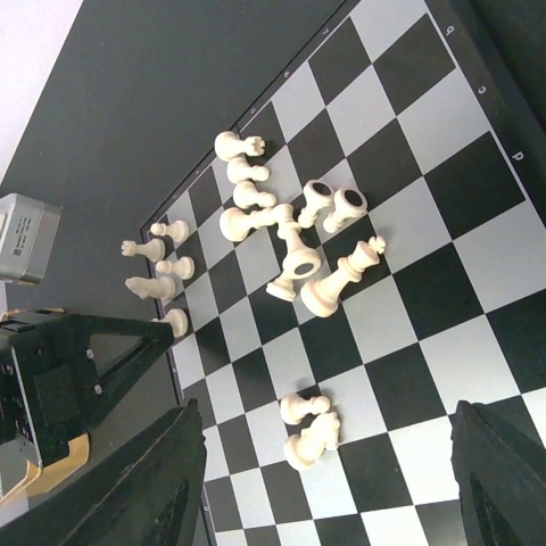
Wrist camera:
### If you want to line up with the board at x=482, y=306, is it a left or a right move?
right

